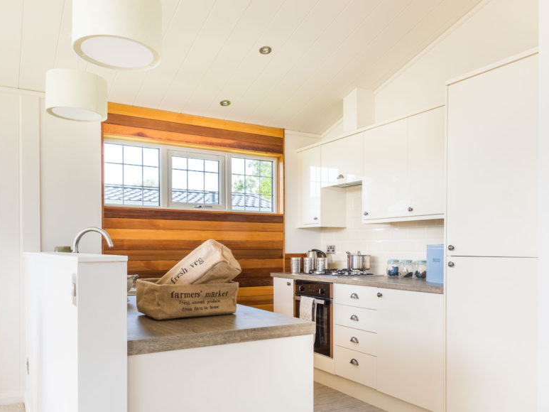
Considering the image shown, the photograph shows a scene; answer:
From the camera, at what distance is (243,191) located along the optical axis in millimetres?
4693

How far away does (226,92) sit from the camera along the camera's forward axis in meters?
4.03

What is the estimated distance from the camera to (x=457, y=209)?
109 inches

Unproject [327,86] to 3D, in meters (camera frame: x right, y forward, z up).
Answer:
(0.48, 4.11, 1.08)

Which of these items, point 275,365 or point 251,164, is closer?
point 275,365

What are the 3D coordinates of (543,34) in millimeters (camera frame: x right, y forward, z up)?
(1207, 1990, 769)

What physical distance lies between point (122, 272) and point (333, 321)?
9.21 ft

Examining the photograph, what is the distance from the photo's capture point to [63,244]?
372 cm

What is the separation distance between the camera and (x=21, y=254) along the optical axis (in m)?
3.58

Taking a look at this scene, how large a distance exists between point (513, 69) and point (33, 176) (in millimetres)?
3411

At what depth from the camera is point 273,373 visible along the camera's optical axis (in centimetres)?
155

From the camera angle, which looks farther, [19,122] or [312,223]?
[312,223]

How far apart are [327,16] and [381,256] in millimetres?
2106

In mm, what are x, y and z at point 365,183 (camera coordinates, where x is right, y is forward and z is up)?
(786, 3925, 193)

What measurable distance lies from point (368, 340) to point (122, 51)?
8.74ft

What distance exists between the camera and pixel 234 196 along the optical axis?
4.63 m

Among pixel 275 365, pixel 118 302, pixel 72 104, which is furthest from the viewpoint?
pixel 72 104

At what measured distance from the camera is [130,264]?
12.9ft

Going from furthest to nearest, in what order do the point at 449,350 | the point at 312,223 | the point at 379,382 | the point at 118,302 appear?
the point at 312,223 → the point at 379,382 → the point at 449,350 → the point at 118,302

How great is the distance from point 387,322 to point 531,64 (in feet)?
6.24

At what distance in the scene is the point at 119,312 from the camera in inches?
50.0

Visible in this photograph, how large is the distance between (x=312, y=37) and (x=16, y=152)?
2399 mm

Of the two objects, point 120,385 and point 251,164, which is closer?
point 120,385
